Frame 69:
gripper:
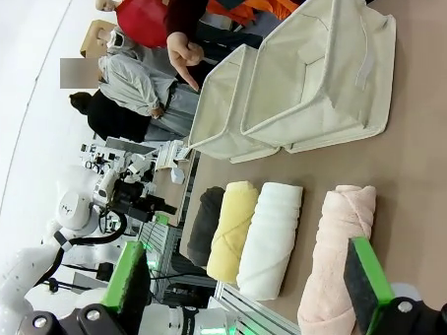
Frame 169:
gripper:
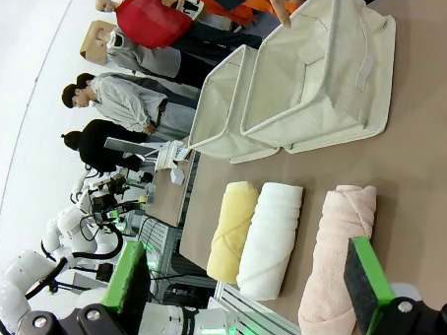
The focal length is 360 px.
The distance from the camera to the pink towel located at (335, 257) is 43.0 centimeters.
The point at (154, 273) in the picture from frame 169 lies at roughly 216.8 centimeters from the camera.
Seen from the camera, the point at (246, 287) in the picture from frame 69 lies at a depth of 59.3 centimeters.
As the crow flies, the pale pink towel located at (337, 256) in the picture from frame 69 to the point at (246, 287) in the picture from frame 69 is 21.7 centimeters.
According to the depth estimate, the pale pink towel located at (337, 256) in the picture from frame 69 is 42.8 centimeters from the camera.
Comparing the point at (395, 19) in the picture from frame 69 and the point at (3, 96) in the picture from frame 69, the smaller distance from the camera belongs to the point at (395, 19) in the picture from frame 69.
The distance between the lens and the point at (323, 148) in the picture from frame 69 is 62.9 centimeters.
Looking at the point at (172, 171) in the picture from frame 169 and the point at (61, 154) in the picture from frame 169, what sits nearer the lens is the point at (172, 171) in the picture from frame 169.
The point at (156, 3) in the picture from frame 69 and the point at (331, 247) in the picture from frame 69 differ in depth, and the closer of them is the point at (331, 247) in the picture from frame 69.
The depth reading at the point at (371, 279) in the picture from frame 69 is 10.5 centimeters.
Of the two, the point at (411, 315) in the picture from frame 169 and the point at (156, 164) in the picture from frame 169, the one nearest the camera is the point at (411, 315) in the picture from frame 169.
